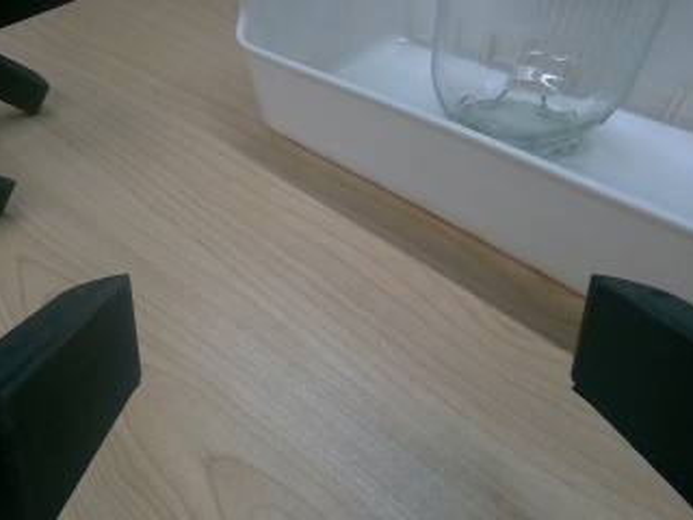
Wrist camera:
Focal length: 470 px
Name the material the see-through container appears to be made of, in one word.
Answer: Glass
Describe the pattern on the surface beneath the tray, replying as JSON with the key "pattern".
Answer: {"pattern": "wood grain"}
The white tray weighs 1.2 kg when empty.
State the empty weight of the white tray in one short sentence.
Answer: The white tray weighs 1.2 kg when empty.
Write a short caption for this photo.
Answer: A clear ribbed glass container sits in a white tray on a wooden surface, seen between dark gripper fingers.
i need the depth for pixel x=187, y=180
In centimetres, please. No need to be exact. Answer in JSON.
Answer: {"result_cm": 22}
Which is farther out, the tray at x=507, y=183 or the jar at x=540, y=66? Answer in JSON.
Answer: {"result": "jar"}
